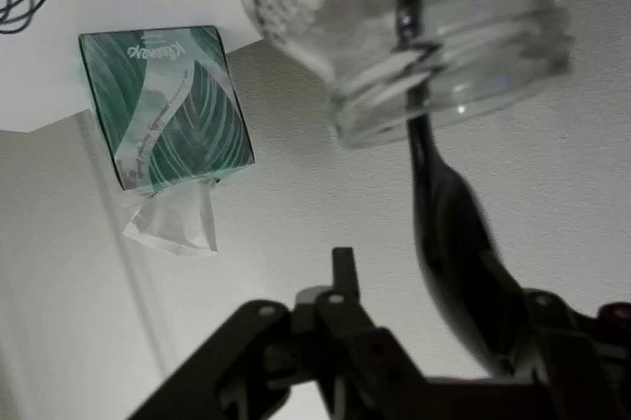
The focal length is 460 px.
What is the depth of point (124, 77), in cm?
36.5
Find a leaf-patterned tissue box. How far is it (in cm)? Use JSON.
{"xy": [170, 115], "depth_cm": 37.7}
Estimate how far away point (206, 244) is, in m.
0.408
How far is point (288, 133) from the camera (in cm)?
67.5
